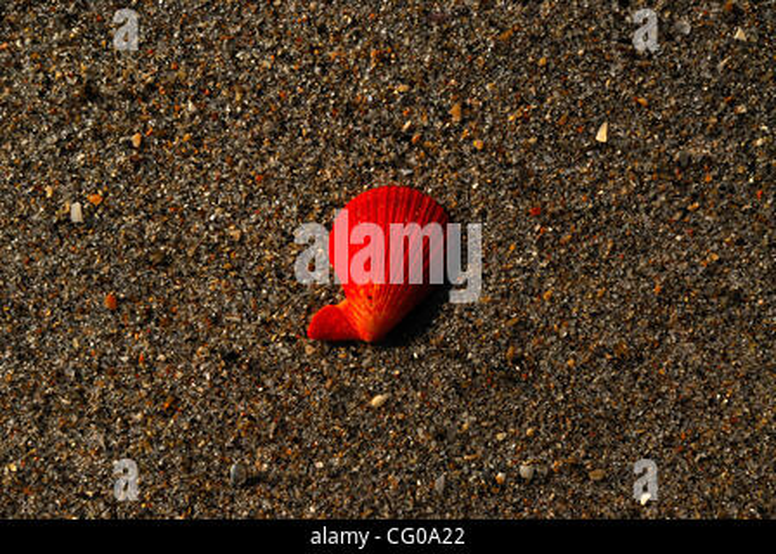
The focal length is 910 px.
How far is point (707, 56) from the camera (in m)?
0.138
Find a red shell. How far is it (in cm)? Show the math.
Location: (395, 281)
Edge pixels: (343, 340), (418, 191)
Span in the image = sqrt((418 - 343)^2 + (340 - 191)^2) = 167 px
Real span ≈ 2.5 cm
Distance from the camera = focal length * real span / span in the image = 910 * 2.5 / 167 = 13.6 cm
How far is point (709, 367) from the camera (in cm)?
13.8
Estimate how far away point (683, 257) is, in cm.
13.8
